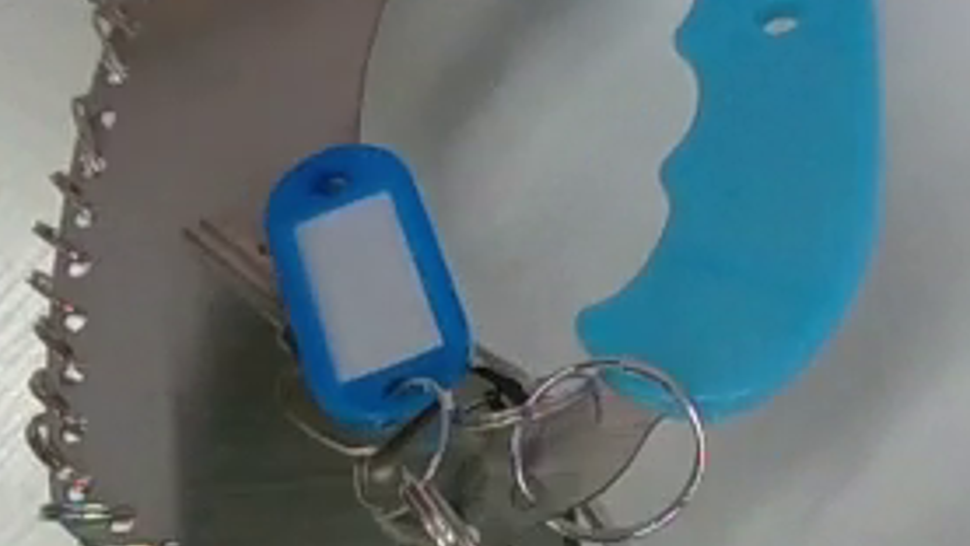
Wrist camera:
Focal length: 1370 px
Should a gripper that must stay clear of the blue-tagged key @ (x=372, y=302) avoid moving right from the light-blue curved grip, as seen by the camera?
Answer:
no
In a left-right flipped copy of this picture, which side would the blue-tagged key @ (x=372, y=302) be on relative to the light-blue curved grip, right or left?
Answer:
right
